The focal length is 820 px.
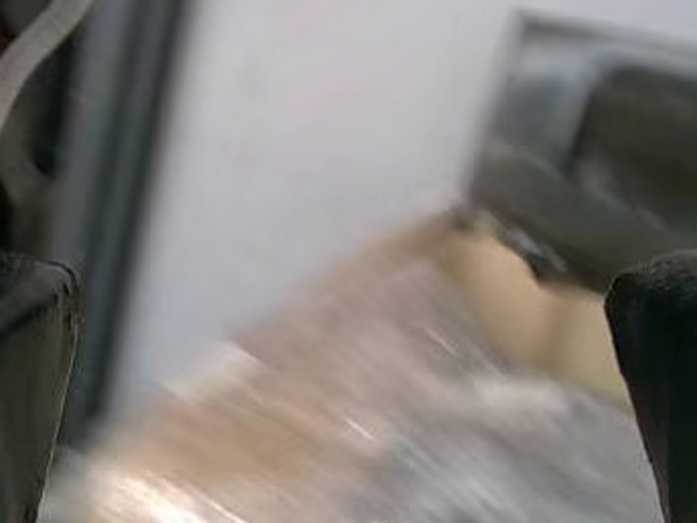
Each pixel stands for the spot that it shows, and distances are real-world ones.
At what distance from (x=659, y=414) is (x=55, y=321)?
0.068m

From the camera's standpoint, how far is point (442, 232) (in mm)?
486

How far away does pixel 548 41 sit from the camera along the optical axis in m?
0.534

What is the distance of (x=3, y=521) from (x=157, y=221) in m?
0.757

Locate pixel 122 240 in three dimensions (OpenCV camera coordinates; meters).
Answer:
(-0.230, -0.022, 0.818)

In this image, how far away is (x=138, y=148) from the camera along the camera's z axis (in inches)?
31.31

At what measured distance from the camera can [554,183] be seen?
528 millimetres

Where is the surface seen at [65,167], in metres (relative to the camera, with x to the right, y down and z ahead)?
(-0.280, -0.093, 0.788)

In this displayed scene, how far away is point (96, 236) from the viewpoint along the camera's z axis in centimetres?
80.6

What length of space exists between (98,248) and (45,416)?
752mm

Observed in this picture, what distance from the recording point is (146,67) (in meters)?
0.768

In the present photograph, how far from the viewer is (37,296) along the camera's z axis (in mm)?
83

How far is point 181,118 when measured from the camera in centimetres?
78.6

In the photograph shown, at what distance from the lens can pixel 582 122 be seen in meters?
0.524

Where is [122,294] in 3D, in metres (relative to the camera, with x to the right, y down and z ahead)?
(-0.235, 0.034, 0.836)
